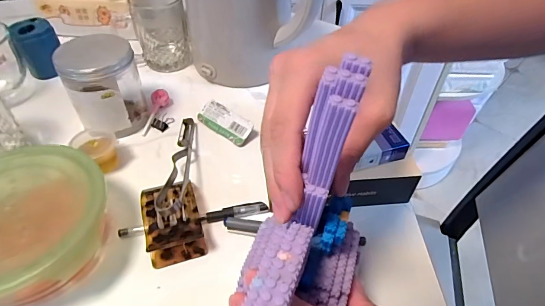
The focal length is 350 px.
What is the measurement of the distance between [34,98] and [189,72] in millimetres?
218

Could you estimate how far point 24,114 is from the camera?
1.516 ft

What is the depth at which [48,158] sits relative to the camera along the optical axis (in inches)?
13.03

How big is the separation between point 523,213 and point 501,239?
0.182 ft

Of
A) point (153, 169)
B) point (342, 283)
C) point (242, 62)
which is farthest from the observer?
point (242, 62)

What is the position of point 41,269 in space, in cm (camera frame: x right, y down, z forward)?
(-16.8, 8.5, 25.3)

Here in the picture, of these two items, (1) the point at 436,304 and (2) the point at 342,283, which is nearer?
(2) the point at 342,283

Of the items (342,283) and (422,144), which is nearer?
(342,283)

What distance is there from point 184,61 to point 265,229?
36.0 centimetres

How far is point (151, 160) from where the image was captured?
1.352 feet

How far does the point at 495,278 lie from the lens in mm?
539

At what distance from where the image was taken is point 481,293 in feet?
3.42

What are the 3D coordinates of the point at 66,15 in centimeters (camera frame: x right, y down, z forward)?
(-33.7, -22.5, 56.8)

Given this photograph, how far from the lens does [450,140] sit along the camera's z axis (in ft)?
4.34

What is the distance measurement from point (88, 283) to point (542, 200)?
1.939 ft

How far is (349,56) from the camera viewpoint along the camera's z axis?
0.501ft

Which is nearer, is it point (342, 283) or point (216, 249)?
point (342, 283)

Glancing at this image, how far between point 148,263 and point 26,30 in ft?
1.31

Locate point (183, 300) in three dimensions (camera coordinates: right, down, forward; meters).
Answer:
(-0.078, 0.129, 0.304)

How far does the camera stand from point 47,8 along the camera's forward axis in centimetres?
56.2

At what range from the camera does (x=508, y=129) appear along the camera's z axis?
141.3 cm

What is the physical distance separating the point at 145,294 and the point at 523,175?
579 millimetres

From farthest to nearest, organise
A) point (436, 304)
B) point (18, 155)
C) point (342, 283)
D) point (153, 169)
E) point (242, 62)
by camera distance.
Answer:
point (242, 62) > point (153, 169) > point (18, 155) > point (436, 304) > point (342, 283)
